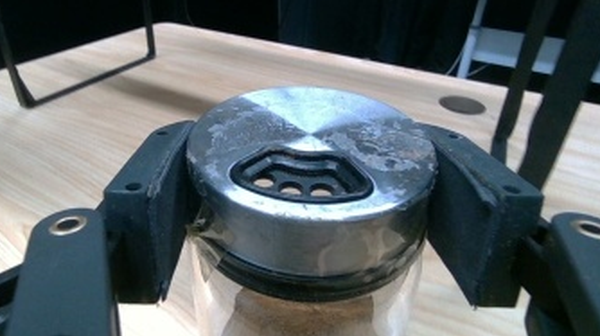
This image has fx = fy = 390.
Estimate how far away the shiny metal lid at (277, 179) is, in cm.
7.5
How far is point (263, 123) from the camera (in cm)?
9.3
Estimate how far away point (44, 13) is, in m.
1.24
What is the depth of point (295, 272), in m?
0.07
